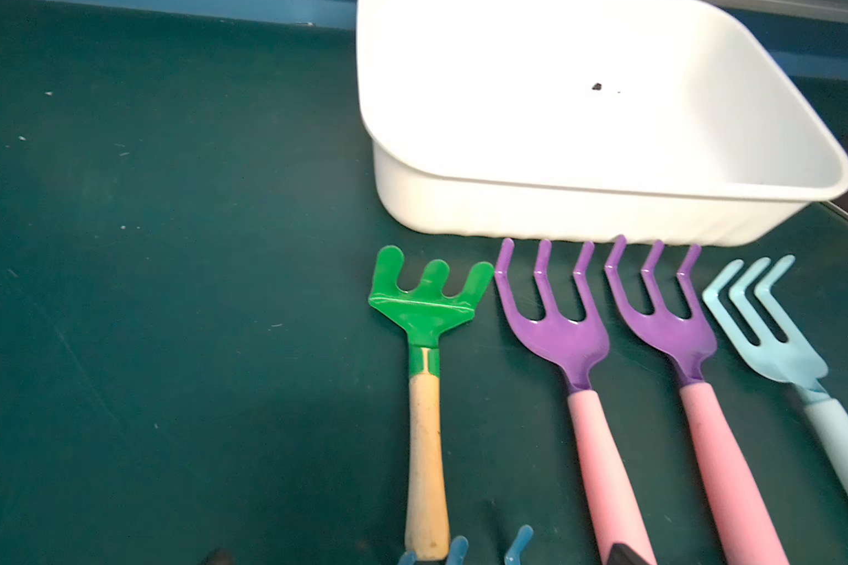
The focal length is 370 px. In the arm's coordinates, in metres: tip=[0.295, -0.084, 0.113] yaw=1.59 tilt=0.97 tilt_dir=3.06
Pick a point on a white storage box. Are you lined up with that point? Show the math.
White storage box: at (555, 212)
Going straight down, the gripper lands at: (393, 538)
Error right in the image ≈ 0.095 m
Error up in the image ≈ 0.172 m
Image right, in the arm's axes = (cos(yaw), sin(yaw)) = (cos(1.59), sin(1.59)) = (-0.019, 1.000)
Image up, in the arm's axes = (-sin(yaw), cos(yaw)) = (-1.000, -0.019)
Move = error right × image right + error up × image up = 0.095 × (-0.019, 1.000) + 0.172 × (-1.000, -0.019) = (-0.174, 0.092) m
New position = tip + move = (0.295, -0.084) + (-0.174, 0.092) = (0.121, 0.008) m
Length of the move = √((-0.174)² + 0.092²) = 0.197 m
Lined up (within 0.02 m)? 0.197 ≥ 0.02, so no
